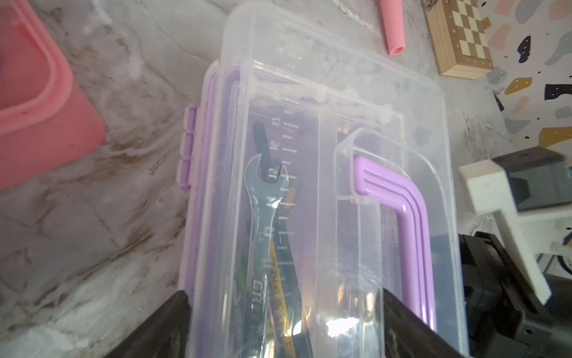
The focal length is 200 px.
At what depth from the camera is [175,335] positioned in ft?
0.262

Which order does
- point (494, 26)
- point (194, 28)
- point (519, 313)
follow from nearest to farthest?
1. point (519, 313)
2. point (194, 28)
3. point (494, 26)

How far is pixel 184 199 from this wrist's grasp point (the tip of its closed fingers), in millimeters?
124

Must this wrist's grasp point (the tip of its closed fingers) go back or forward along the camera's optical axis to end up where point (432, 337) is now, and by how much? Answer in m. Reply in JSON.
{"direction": "back", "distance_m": 0.031}

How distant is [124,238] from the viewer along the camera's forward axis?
6.14 inches

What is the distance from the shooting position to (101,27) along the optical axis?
6.63 inches

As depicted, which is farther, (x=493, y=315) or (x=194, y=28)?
(x=194, y=28)

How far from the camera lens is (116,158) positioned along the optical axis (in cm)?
16.1

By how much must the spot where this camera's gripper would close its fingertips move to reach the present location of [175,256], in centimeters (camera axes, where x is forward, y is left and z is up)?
(7.2, 9.0, -0.4)

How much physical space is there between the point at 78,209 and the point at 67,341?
3.31 inches

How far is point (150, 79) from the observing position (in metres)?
0.178

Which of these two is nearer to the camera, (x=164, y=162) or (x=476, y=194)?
(x=476, y=194)

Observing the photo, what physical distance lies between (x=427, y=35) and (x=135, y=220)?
1.694ft

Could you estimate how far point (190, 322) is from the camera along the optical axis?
0.302 ft

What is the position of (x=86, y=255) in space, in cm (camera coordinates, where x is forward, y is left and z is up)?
(14.6, 14.4, -4.7)

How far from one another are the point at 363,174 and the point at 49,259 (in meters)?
0.211

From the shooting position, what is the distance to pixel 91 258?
147 mm

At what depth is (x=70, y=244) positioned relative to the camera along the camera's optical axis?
5.66 inches

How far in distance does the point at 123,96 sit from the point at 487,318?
0.323 m

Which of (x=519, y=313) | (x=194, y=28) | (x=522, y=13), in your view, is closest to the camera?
(x=519, y=313)

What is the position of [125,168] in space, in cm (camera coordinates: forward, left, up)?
(16.2, 12.7, 1.4)

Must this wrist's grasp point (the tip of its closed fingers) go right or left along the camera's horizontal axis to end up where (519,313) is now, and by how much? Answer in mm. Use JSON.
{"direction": "right", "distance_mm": 153}

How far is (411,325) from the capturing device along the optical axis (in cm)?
7.0

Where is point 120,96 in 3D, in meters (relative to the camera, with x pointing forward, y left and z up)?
(0.167, 0.135, 0.071)

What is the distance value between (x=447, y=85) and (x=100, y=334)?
558 mm
